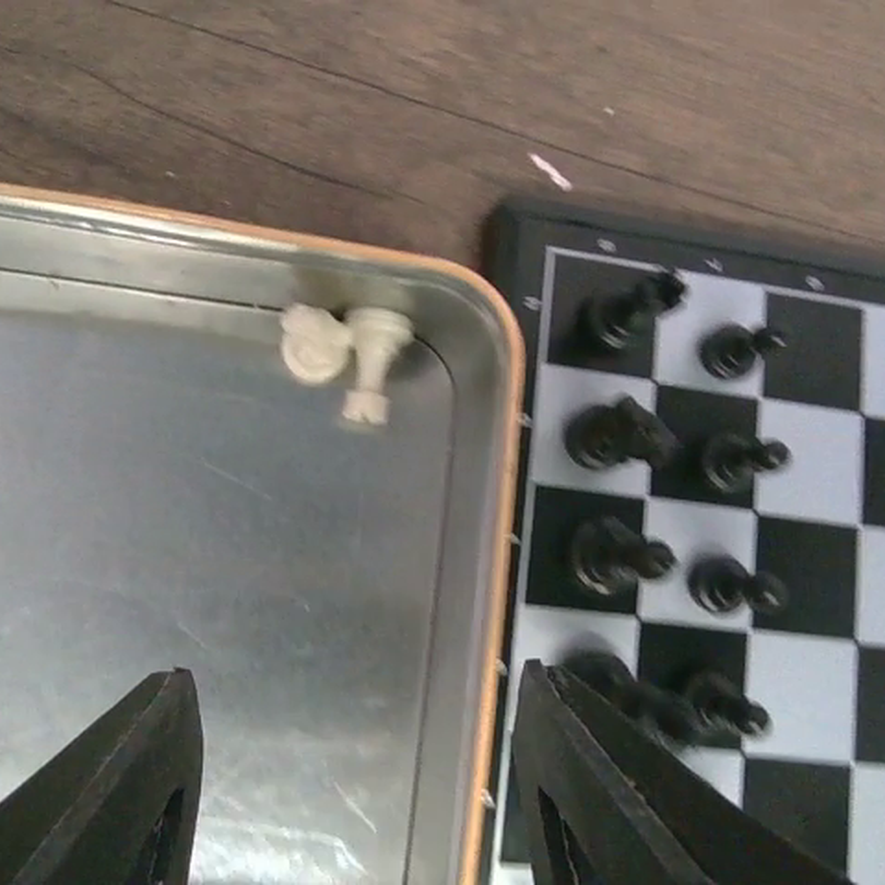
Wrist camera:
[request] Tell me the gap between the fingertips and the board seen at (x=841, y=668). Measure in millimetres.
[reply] ~164 millimetres.
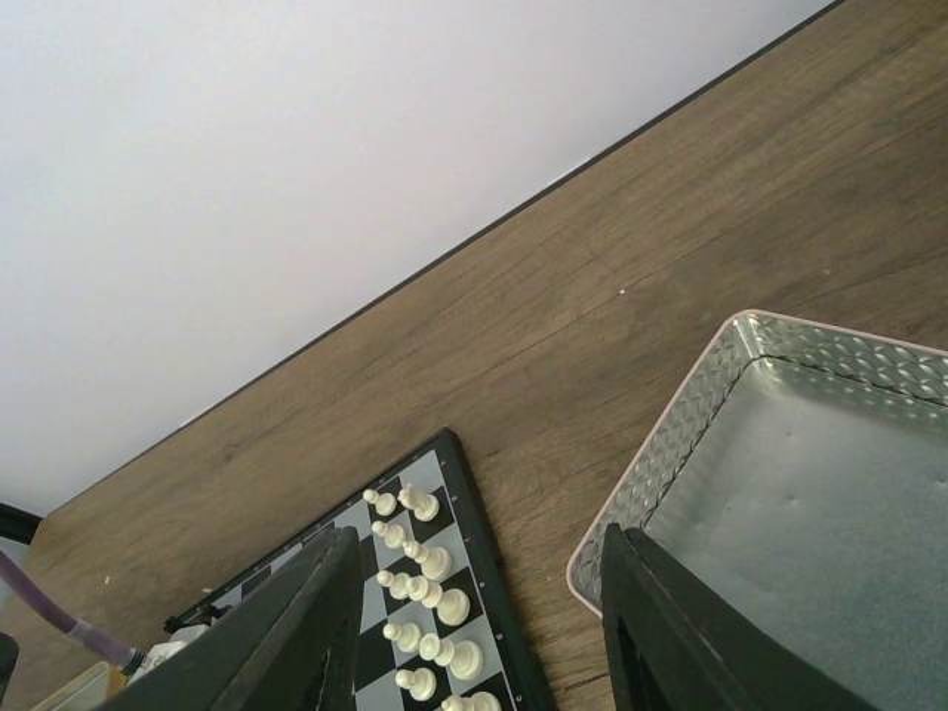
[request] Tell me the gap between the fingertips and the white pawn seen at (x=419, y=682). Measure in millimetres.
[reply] ~262 millimetres.
